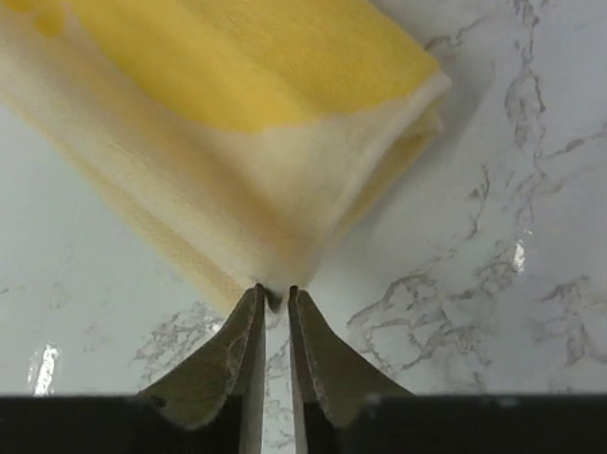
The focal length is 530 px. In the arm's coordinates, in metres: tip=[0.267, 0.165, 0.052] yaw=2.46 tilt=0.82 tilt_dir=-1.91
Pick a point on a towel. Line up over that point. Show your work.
Towel: pixel (234, 96)
Where the gripper would land: (290, 293)
Error right in the image: about -0.023 m
Error up in the image: about 0.061 m
Image right, in the arm's axes = (cos(yaw), sin(yaw)) = (cos(2.46), sin(2.46)) = (-0.777, 0.630)
Image up, in the arm's axes = (-sin(yaw), cos(yaw)) = (-0.630, -0.777)
Move = error right * image right + error up * image up = -0.023 * (-0.777, 0.630) + 0.061 * (-0.630, -0.777) = (-0.021, -0.062) m
Goal = tip + move = (0.267, 0.165) + (-0.021, -0.062) = (0.246, 0.103) m
Length of the move = sqrt((-0.021)^2 + (-0.062)^2) = 0.065 m
Lined up before the move (within 0.02 m)? 0.065 >= 0.02, so no
